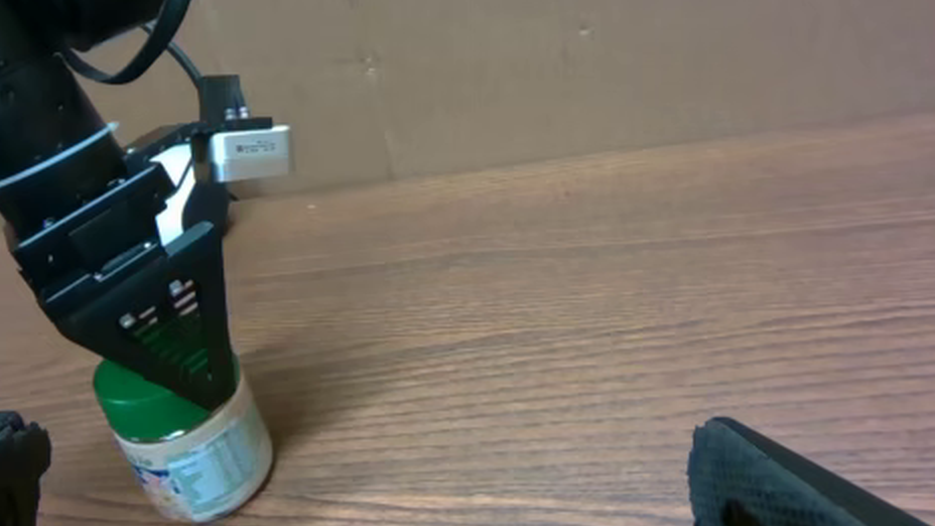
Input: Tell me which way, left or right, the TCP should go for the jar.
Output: Left.
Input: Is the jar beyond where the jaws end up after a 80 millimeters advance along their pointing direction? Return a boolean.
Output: True
